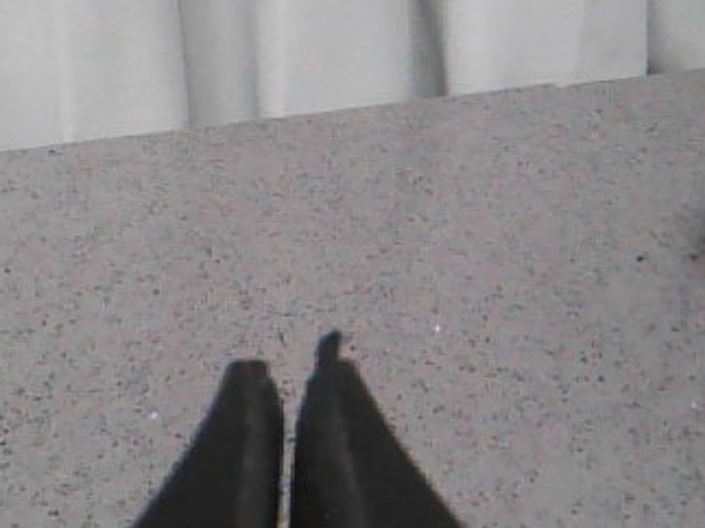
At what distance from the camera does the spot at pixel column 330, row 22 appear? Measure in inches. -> 22.6
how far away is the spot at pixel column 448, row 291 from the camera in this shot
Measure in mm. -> 471
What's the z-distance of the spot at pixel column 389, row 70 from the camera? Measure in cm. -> 61.1
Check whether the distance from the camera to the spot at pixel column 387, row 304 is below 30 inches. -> Yes
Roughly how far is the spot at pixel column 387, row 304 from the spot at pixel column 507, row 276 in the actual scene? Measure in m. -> 0.058
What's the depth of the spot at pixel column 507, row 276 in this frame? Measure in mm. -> 481
